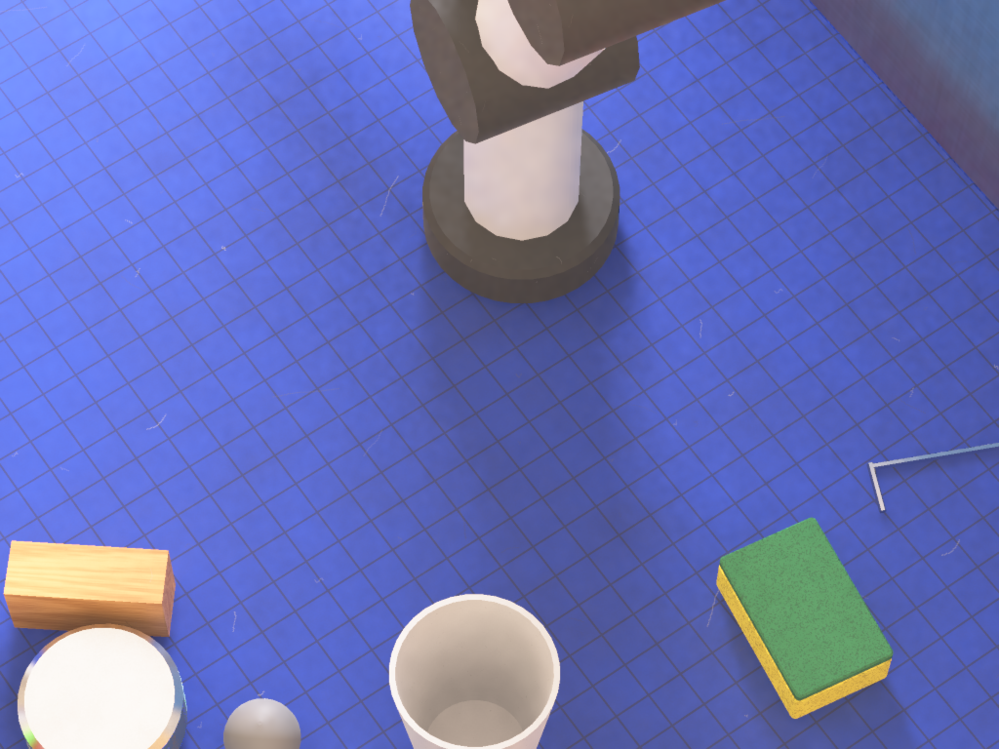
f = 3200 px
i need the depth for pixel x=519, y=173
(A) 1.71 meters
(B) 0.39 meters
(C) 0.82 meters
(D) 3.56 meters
A
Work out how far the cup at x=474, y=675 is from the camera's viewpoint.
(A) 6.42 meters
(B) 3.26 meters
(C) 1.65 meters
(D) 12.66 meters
C
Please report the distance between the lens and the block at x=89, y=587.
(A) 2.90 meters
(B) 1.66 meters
B
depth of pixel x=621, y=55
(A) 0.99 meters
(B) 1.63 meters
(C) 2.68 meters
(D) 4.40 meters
B
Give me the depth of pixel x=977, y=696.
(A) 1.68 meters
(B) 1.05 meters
A
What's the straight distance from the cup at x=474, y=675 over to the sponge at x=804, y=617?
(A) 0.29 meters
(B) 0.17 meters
B
